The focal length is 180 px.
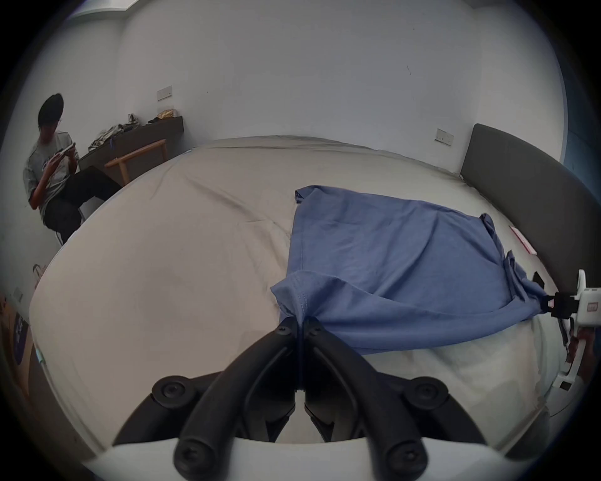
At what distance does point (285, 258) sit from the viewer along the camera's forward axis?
268 mm

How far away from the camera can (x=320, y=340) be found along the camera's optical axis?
3.06 inches

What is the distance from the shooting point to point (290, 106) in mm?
939

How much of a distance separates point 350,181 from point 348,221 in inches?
10.33

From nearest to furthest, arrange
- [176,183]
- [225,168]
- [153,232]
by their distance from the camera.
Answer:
1. [153,232]
2. [176,183]
3. [225,168]

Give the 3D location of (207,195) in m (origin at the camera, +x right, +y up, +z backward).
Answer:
(-0.239, 0.117, -0.409)

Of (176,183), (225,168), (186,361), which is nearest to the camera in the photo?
(186,361)

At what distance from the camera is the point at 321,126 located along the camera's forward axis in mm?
1014

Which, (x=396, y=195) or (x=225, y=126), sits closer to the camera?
(x=396, y=195)

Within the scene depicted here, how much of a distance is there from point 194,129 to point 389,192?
1424 mm

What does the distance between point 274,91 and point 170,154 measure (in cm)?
103.6

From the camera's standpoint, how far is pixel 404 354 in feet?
0.525

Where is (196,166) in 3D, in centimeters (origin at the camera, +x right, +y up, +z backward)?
(-42.4, 30.3, -60.1)

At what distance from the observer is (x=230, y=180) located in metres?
0.483

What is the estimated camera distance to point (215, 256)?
0.855ft

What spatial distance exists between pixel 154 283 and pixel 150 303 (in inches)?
1.39

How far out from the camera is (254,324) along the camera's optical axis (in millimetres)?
187

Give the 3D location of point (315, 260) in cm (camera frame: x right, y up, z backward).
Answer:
(2.1, -2.8, -25.3)

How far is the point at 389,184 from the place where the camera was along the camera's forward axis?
0.545 m

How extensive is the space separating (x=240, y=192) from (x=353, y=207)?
0.276 metres

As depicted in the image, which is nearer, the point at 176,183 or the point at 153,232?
the point at 153,232

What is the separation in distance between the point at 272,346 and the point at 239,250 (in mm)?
220
